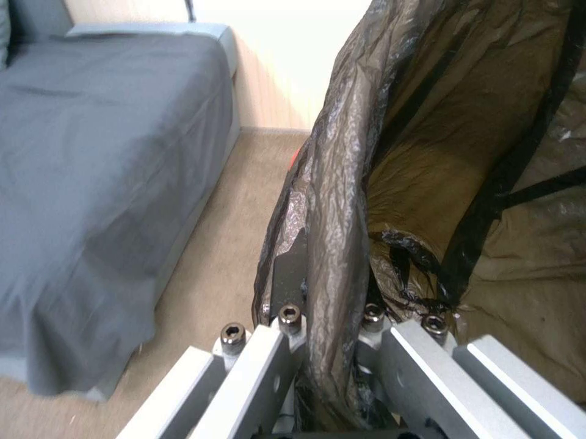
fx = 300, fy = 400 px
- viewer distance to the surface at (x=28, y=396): 23.2 inches.
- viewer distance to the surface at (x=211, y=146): 28.9 inches.
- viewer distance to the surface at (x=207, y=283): 28.0 inches.
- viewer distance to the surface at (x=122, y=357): 19.2 inches.
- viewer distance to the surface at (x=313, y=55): 35.1 inches.
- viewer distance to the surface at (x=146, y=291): 20.5 inches.
